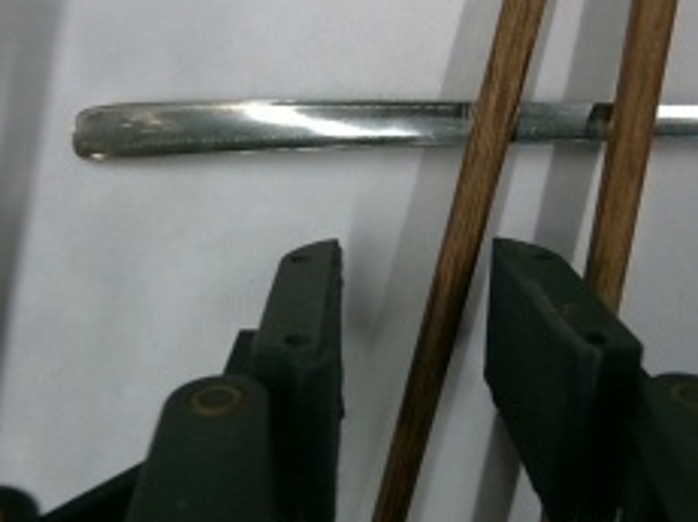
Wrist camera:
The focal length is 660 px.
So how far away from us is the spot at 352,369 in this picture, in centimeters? 12 centimeters
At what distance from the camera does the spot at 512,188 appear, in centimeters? 11 centimeters
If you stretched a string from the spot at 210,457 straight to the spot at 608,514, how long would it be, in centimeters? 5 centimeters
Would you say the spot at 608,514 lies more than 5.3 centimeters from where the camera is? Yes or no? yes
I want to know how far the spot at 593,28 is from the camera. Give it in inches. 4 inches
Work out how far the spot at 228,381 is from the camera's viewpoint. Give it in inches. 3 inches
